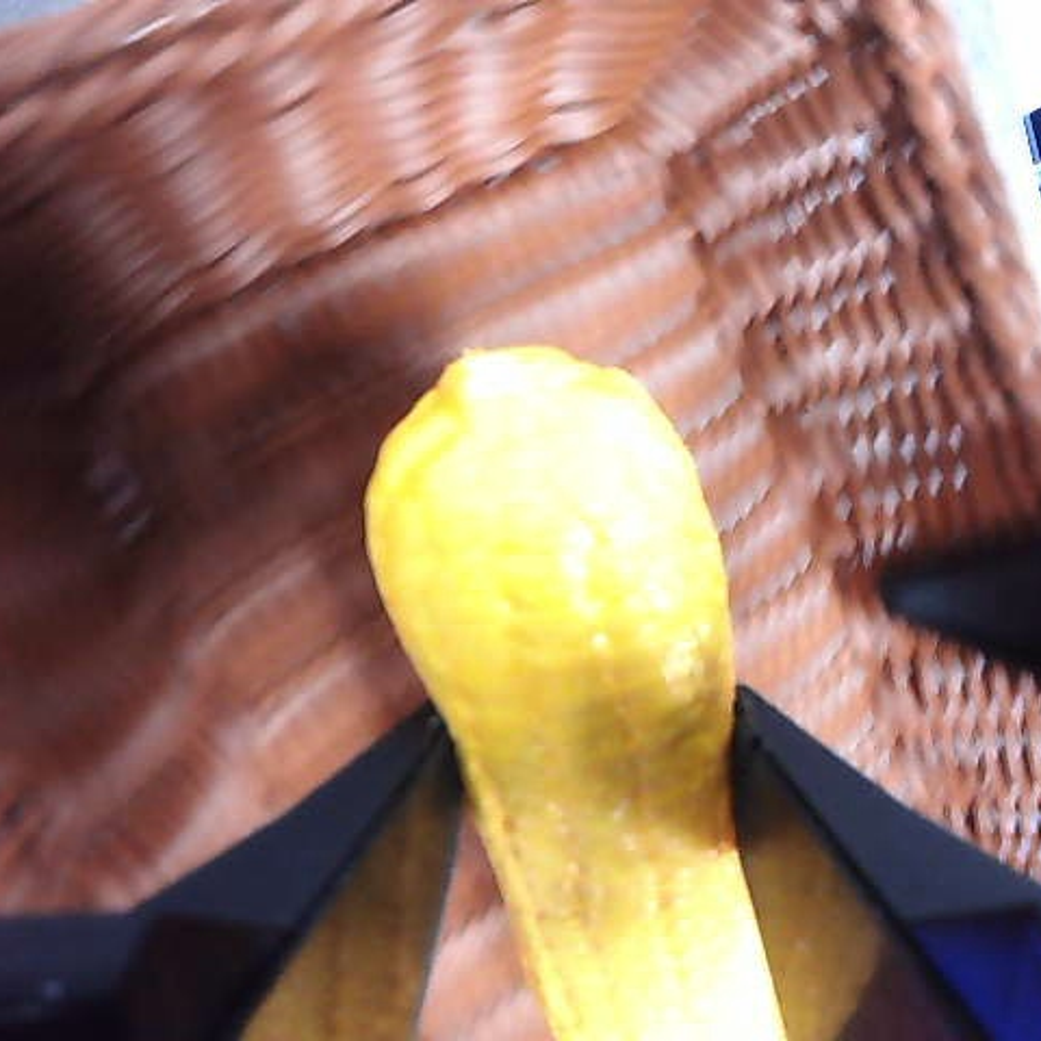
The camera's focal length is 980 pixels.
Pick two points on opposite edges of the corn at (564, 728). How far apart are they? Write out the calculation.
Actual span ≈ 4.6 cm
Edge pixels: (462, 768), (733, 663)
Apparent span = √((733 − 462)² + (768 − 663)²) = 291 px
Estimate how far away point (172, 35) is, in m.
0.152
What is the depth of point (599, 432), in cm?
14.1
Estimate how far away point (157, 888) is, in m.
0.095
